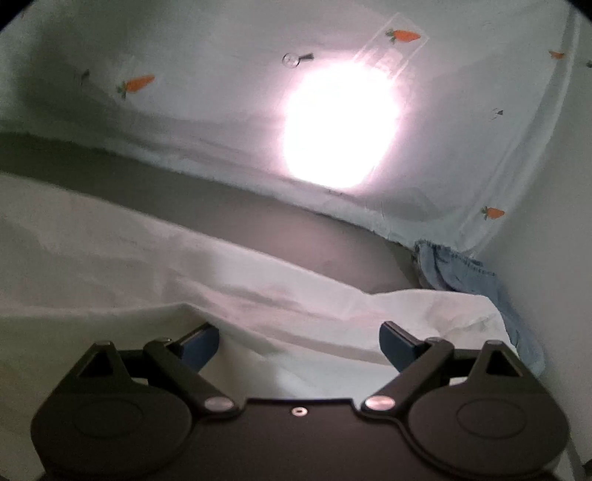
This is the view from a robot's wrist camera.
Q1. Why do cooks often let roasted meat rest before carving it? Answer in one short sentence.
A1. Resting helps the meat keep more of its juices when it is cut.

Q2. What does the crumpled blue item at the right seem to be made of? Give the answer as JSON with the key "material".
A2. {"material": "fabric"}

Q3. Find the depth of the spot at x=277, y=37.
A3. It's roughly 34.7 centimeters from the lens.

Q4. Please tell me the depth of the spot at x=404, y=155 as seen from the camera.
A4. Close to 50.4 centimeters.

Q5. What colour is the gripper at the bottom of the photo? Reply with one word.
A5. Black

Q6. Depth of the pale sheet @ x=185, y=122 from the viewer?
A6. Approximately 41.3 centimeters.

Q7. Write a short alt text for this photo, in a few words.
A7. Gripper facing pale draped sheets and a bright light

